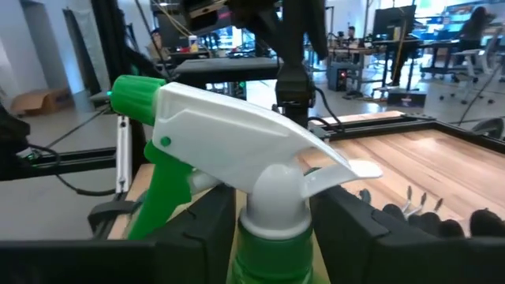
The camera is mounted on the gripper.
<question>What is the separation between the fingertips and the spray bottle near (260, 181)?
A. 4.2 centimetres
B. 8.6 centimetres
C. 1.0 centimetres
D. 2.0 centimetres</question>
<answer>D.</answer>
